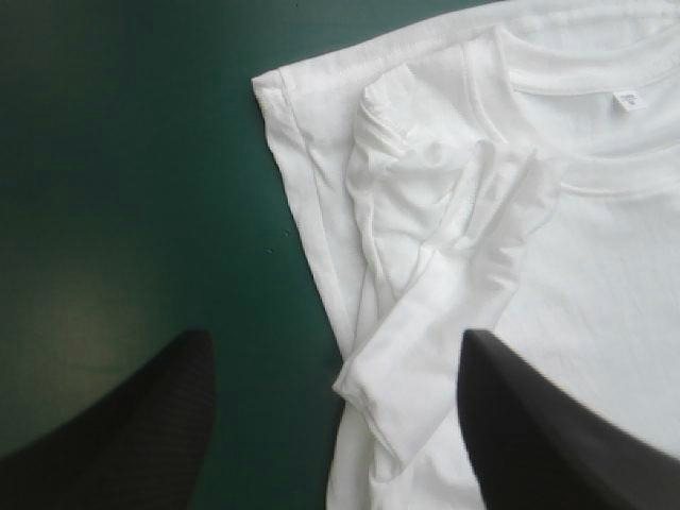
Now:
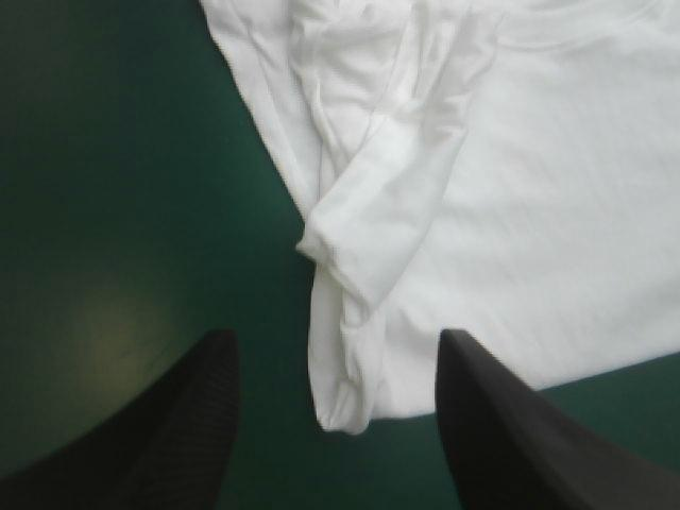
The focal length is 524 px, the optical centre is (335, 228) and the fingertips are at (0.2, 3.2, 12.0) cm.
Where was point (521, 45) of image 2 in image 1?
[577, 189]
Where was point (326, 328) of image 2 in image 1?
[351, 468]
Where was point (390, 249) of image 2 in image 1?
[429, 405]
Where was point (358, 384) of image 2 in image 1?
out of view
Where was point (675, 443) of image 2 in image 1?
out of view
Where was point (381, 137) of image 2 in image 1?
[429, 275]
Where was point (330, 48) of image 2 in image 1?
[391, 180]
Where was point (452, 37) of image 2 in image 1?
[513, 180]
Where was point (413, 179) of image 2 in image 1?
[459, 327]
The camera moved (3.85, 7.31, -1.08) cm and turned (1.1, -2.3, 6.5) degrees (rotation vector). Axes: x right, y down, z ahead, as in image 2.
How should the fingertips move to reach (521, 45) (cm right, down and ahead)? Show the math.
In image 1: (577, 189)
Lens distortion: small
Corrected for the turn = (577, 189) rotated by (-1.1, 2.3, -6.5) degrees = (597, 170)
Shift in y = 170 − 45 = 125 px
Pixels from centre = 170 − 228 = -58 px
Depth = (focal length × move down − pixels from centre × move ahead) / shift = (524 × 7.31 − (-58) × (-1.08)) / 125 = (3830.44 − 62.64) / 125 = 3767.8 / 125 = 30.1 cm
Right of the camera = (x − centre x) × depth / focal length = (521 − 335) × 30.1 / 524 = 10.7 cm
Down from the camera = (y − centre y) × depth / focal length = (45 − 228) × 30.1 / 524 = -10.5 cm
Offset = (right, down, depth) − fingertips = (10.7, -10.5, 30.1) − (0.2, 3.2, 12.0) = (10.5, -13.7, 18.1) cm
Between the fingers? no
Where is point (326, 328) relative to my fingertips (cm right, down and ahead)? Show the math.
In image 1: (351, 468)
Lens distortion: small
Corrected for the turn = (351, 468) rotated by (-1.1, 2.3, -6.5) degrees = (400, 476)
Shift in y = 476 − 328 = 148 px
Pixels from centre = 476 − 228 = 248 px
Depth = (focal length × move down − pixels from centre × move ahead) / shift = (524 × 7.31 − 248 × (-1.08)) / 148 = (3830.44 − (-267.84)) / 148 = 4098.28 / 148 = 27.7 cm
Right of the camera = (x − centre x) × depth / focal length = (326 − 335) × 27.7 / 524 = -0.5 cm
Down from the camera = (y − centre y) × depth / focal length = (328 − 228) × 27.7 / 524 = 5.3 cm
Offset = (right, down, depth) − fingertips = (-0.5, 5.3, 27.7) − (0.2, 3.2, 12.0) = (-0.7, 2.1, 15.7) cm
Between the fingers? no
